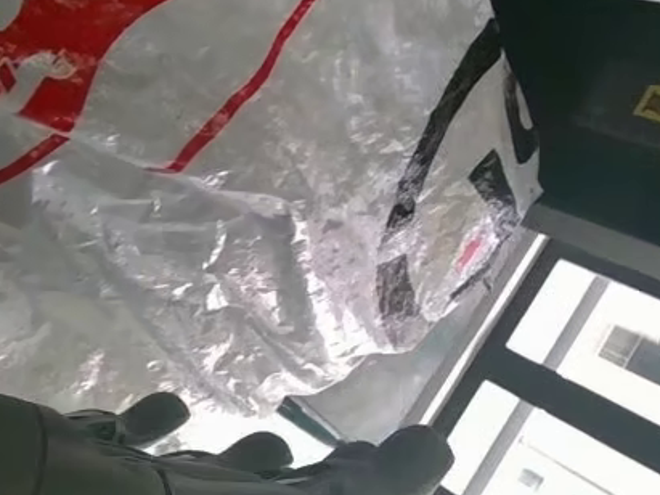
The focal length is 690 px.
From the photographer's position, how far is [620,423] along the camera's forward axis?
1.877 m

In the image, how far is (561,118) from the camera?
36.7cm

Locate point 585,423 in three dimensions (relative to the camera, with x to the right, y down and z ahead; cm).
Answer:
(67.8, 47.3, 190.1)

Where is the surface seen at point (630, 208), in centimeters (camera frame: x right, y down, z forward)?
(13.9, -1.8, 33.7)

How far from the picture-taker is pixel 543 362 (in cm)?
201.9

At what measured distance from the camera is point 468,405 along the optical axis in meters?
2.021

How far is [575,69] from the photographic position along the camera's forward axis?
37.5 cm

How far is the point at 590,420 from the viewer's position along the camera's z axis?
1.900 metres

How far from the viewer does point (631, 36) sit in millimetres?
372

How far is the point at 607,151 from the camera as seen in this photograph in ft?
1.153

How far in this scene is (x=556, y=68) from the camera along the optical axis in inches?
14.96

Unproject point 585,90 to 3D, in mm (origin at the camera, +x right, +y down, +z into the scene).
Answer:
(129, -79, 368)
